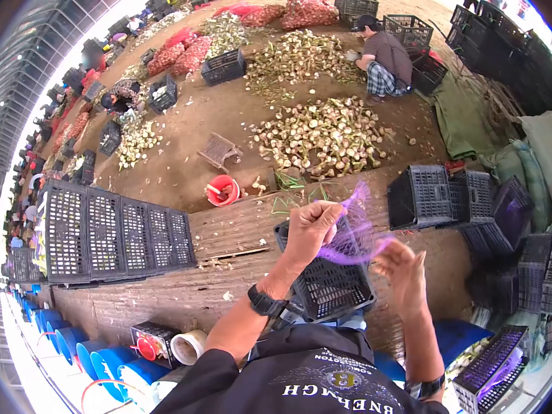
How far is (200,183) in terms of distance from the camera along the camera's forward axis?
1.760 meters

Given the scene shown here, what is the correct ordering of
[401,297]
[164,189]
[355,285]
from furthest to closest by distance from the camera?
[164,189]
[355,285]
[401,297]

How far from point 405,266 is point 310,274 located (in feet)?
2.311

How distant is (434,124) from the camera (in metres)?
1.448

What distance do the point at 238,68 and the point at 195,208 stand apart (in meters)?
1.518

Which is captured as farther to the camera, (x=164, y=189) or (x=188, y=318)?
(x=164, y=189)

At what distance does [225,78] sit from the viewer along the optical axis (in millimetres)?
1940

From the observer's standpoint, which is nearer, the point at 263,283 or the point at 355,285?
the point at 263,283

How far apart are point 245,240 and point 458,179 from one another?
4.678ft

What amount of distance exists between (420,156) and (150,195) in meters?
2.457

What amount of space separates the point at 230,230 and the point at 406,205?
1.149m

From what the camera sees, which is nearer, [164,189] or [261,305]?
[261,305]

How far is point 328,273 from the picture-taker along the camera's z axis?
0.981m

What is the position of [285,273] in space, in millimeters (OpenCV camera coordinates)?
(15, 111, 340)

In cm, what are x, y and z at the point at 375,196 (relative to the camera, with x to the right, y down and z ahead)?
(65.3, -7.5, 129.6)

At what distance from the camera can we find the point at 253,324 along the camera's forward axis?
0.334 meters

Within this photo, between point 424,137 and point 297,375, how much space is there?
1936mm

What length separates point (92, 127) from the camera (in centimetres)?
263.0

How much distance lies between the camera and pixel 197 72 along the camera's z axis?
2.198m

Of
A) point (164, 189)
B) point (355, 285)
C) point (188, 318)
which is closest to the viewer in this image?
point (355, 285)

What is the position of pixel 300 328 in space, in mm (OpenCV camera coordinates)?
(61, 312, 480)

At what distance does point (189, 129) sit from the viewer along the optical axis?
1915 millimetres

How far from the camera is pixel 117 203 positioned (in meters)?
0.910
